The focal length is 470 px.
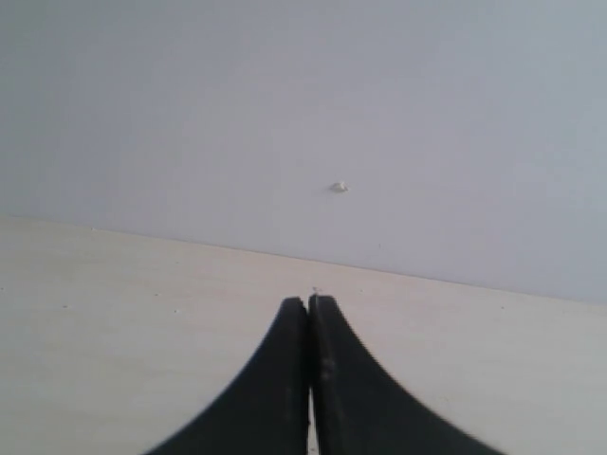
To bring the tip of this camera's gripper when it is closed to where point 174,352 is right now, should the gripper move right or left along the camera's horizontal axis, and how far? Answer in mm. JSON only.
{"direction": "left", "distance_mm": 126}

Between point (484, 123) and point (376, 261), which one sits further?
point (376, 261)

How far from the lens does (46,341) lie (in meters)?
0.438

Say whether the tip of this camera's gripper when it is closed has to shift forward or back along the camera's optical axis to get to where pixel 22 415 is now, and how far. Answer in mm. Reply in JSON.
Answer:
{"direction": "forward", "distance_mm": 238}

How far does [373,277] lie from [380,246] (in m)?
0.048

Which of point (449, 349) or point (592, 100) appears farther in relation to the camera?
point (592, 100)

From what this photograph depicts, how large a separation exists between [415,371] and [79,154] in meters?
0.493

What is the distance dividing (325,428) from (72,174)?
2.112ft

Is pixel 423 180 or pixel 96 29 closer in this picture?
pixel 96 29

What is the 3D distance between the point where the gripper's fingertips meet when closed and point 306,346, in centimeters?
2.7

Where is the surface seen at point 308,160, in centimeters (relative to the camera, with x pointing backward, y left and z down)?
(-63.2, -0.9, -6.2)

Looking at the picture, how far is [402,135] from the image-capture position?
623mm

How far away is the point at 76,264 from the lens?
56.9 cm

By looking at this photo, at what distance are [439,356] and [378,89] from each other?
0.332 m

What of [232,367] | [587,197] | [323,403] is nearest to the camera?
[323,403]

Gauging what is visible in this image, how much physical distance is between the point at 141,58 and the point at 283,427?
57.5 centimetres

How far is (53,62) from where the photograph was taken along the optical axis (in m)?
0.564

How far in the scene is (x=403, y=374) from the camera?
49.8 cm

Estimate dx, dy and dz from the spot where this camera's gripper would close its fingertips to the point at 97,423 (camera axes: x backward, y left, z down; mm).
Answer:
(-246, 160, 136)

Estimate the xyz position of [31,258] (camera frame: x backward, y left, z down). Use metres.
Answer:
(-0.565, 0.323, 0.062)

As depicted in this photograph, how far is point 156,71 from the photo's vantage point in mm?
573

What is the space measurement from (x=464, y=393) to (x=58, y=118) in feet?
1.885

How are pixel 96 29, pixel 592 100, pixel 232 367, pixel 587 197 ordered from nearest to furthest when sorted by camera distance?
pixel 232 367 → pixel 96 29 → pixel 592 100 → pixel 587 197

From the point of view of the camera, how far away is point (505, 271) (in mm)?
729

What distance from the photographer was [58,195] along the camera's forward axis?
63.8cm

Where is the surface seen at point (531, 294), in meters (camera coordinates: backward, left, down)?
(-0.752, -0.367, 0.141)

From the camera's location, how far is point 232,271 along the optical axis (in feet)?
2.072
